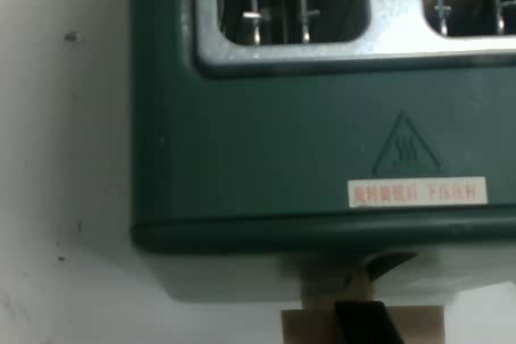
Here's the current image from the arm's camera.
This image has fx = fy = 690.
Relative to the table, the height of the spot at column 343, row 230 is 6.4 inches.
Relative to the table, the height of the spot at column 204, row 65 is 6.6 inches.
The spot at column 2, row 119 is 0.0 inches above the table.
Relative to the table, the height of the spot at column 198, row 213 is 6.5 inches.
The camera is 12.5 inches above the table.
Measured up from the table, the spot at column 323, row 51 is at 6.5 inches.
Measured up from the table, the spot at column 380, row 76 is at 6.5 inches.
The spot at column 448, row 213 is 6.5 inches above the table.
